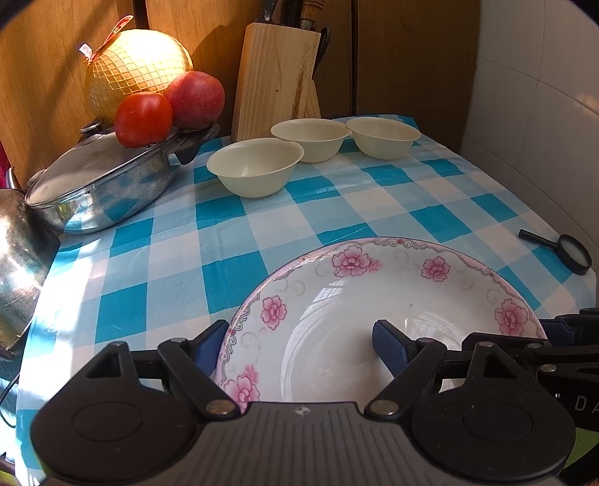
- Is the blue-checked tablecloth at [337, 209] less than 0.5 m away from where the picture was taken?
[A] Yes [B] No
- A
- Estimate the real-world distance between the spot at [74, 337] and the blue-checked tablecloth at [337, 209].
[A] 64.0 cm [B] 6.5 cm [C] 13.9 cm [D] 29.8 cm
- D
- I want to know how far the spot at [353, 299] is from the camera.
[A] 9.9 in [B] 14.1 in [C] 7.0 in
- C
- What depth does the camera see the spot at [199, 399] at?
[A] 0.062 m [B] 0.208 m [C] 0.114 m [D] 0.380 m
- A
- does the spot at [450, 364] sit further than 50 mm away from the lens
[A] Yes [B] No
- A
